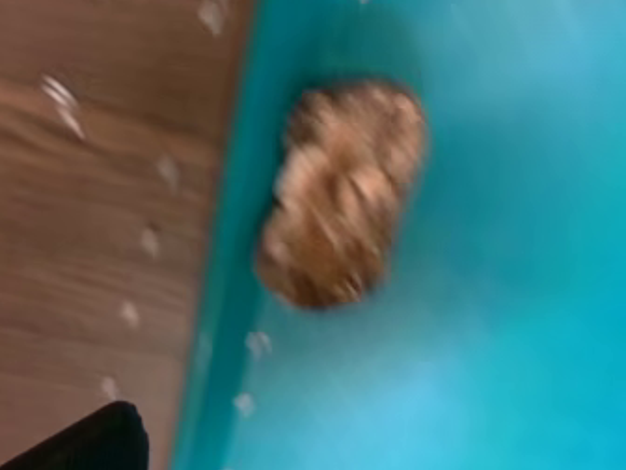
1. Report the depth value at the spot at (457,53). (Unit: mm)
161
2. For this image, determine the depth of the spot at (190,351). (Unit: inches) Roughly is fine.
8
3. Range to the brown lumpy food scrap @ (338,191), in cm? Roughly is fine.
16
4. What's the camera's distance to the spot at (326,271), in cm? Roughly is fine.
17
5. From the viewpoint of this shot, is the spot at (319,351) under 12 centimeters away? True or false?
false
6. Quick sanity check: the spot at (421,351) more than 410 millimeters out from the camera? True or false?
false
